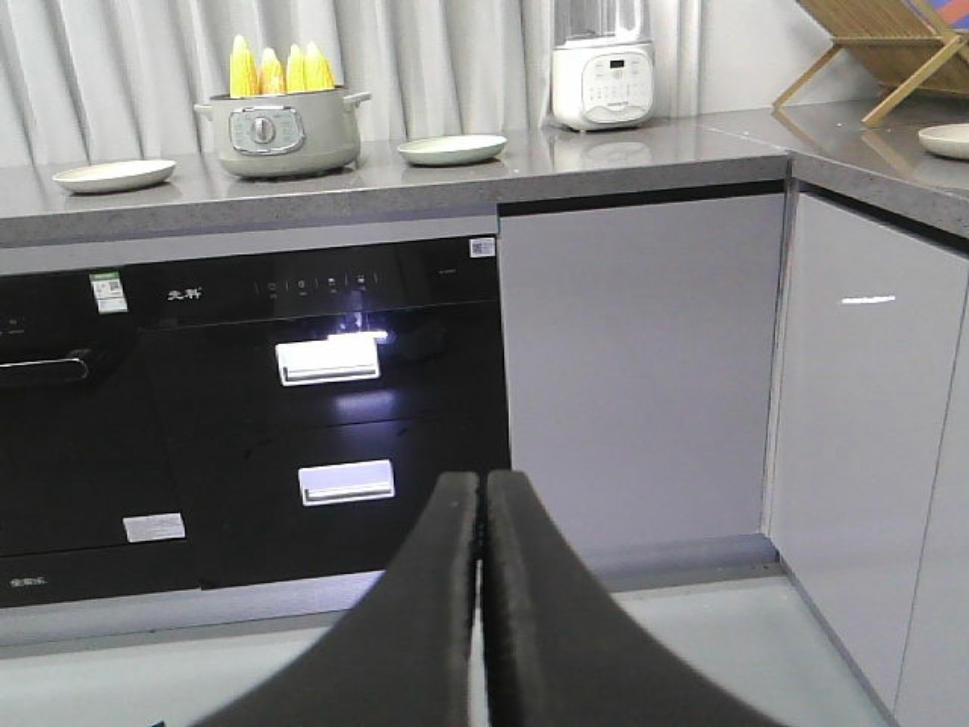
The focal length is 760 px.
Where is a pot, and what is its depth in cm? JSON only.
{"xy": [277, 135], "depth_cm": 121.3}
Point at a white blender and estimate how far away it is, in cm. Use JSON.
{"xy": [603, 41], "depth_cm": 152.7}
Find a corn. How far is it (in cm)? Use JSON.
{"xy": [244, 84], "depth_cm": 132.3}
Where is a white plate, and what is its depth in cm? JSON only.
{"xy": [159, 167], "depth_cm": 134.2}
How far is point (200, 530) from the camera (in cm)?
137.7
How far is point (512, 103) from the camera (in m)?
1.727
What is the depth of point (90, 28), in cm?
162.4
